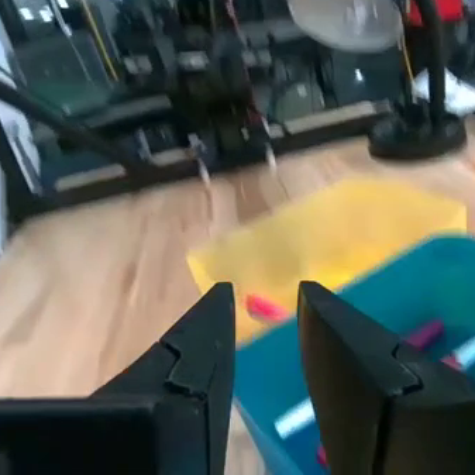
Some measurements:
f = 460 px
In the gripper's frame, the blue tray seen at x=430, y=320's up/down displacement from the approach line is 12 cm down.
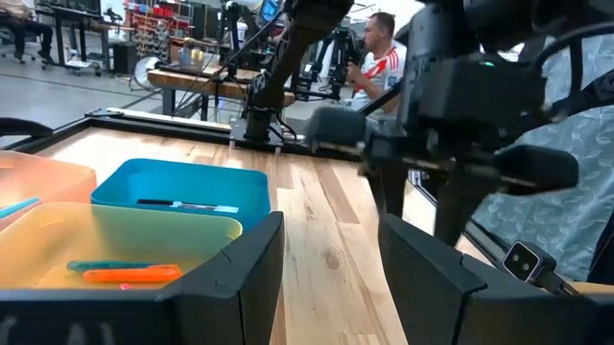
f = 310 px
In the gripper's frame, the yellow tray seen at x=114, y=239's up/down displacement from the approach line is 11 cm down.
